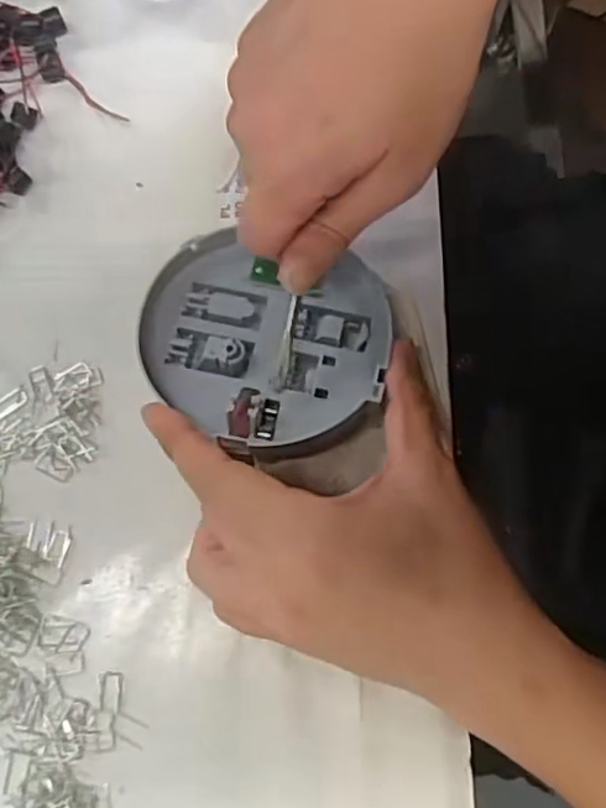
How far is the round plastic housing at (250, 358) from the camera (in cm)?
30.2
